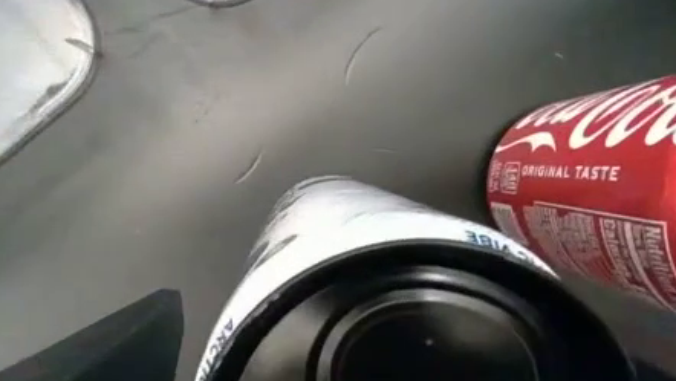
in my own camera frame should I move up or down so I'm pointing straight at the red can Up, in the image.
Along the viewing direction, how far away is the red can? The depth is 4.6in.
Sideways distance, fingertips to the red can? Approximately 2.8in right.
